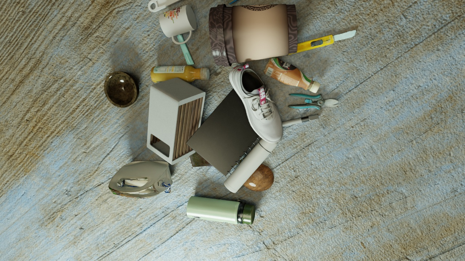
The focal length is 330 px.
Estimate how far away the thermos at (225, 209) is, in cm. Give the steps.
Edges: (187, 205), (254, 215)
Physical size across the view ~ 23.7 cm
Size in pixels = sqrt((254 - 187)**2 + (215 - 205)**2) = 68 px
Distance from the camera = focal length * physical size / size in pixels = 330 * 23.7 / 68 = 115.0 cm
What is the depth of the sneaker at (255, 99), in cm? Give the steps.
Edges: (239, 65), (276, 143)
Physical size across the view ~ 25.4 cm
Size in pixels = sqrt((276 - 239)**2 + (143 - 65)**2) = 86 px
Distance from the camera = focal length * physical size / size in pixels = 330 * 25.4 / 86 = 97.5 cm
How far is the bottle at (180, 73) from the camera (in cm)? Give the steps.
Edges: (150, 74), (209, 73)
Physical size across the view ~ 19.1 cm
Size in pixels = sqrt((209 - 150)**2 + (74 - 73)**2) = 59 px
Distance from the camera = focal length * physical size / size in pixels = 330 * 19.1 / 59 = 106.8 cm
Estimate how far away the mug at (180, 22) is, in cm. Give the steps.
Edges: (162, 30), (196, 19)
Physical size across the view ~ 10.9 cm
Size in pixels = sqrt((196 - 162)**2 + (30 - 19)**2) = 36 px
Distance from the camera = focal length * physical size / size in pixels = 330 * 10.9 / 36 = 99.9 cm
